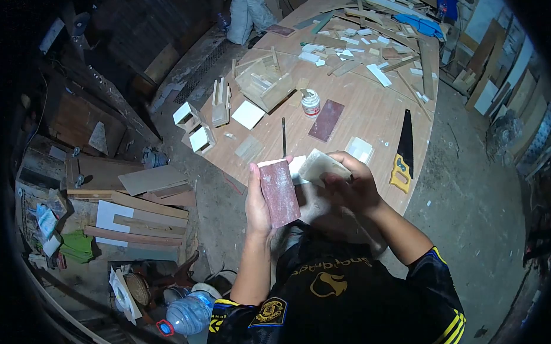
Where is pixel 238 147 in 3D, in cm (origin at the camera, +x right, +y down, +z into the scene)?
(-18.1, -11.9, 86.8)

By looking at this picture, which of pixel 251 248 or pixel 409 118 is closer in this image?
pixel 251 248

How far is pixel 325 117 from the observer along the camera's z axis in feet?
2.536

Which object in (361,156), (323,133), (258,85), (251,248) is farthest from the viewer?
(258,85)

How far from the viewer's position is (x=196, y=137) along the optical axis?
0.875m

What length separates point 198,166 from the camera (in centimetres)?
185.0

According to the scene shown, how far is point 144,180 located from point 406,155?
211.5 centimetres

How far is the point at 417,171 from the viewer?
0.625m

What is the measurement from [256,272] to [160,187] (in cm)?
166.4

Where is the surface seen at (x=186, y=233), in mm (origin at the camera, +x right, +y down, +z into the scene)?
(-944, 632, 1673)

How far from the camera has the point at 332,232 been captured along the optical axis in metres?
0.671

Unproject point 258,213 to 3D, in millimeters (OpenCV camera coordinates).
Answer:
(-25, 63, 273)

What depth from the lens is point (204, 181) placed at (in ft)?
5.817

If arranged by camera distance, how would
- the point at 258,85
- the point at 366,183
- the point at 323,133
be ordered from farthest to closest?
1. the point at 258,85
2. the point at 323,133
3. the point at 366,183

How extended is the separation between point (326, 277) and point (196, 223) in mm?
1691

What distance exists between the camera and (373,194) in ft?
0.852

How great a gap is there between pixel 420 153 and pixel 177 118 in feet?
3.997

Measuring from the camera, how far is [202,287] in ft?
3.378

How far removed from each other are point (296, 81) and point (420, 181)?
136.3 centimetres

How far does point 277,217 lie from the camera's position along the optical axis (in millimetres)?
279

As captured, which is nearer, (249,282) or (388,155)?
(249,282)

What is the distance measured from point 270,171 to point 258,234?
4.12 inches

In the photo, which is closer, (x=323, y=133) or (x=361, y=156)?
(x=361, y=156)
